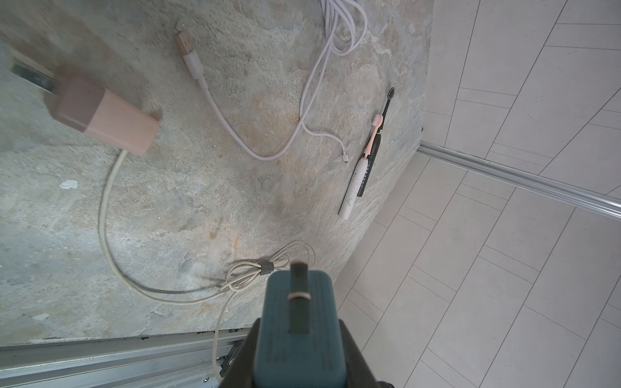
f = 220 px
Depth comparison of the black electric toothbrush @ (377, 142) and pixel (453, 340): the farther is pixel (453, 340).
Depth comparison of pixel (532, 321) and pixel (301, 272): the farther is pixel (532, 321).
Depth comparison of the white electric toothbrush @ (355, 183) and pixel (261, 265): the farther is the white electric toothbrush @ (355, 183).
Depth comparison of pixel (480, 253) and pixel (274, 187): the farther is pixel (480, 253).
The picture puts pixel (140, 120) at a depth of 0.134 metres.
